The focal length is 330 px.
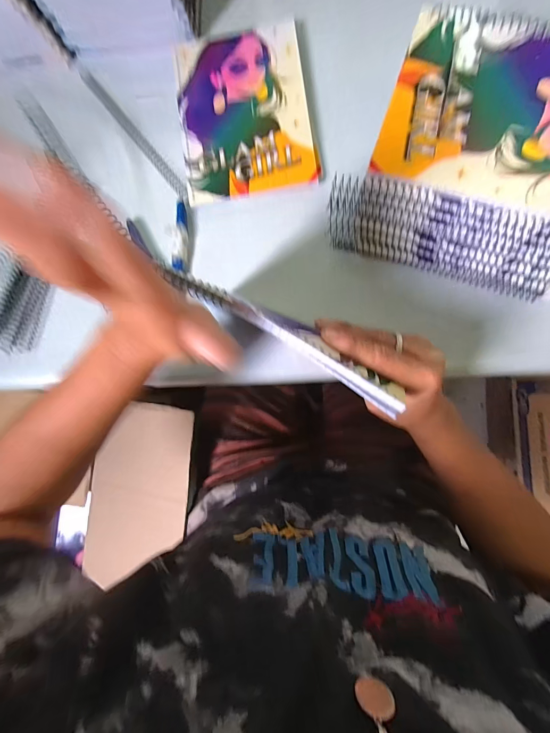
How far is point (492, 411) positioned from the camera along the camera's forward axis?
1055mm

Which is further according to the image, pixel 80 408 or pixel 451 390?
pixel 451 390

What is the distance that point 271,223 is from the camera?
0.370 meters

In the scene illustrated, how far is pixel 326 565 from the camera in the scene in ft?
0.710

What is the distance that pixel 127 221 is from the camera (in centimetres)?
38.3

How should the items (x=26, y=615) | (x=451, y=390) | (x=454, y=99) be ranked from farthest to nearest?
(x=451, y=390) > (x=454, y=99) > (x=26, y=615)

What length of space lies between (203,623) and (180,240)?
13.71 inches

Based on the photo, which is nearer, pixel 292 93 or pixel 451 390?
pixel 292 93

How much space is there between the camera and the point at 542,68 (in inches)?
10.13

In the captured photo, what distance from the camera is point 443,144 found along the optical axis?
263mm

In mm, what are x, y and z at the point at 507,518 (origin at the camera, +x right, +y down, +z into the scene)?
(190, 124, 271)

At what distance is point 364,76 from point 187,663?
546 millimetres

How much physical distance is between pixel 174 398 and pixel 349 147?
61.3 cm

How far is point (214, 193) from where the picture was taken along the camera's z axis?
1.222ft

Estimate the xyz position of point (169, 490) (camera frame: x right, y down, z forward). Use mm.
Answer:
(-146, 172, 460)

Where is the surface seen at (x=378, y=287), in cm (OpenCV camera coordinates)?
(11.2, -8.5, 35.8)

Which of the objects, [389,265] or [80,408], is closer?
[80,408]

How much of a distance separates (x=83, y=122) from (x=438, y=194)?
0.427 metres

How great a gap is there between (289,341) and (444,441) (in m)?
0.162

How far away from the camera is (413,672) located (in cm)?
17.3

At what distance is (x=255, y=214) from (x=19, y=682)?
39.2 cm

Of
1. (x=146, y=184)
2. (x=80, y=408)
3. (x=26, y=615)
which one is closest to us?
(x=26, y=615)

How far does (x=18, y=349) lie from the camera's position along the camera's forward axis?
393mm
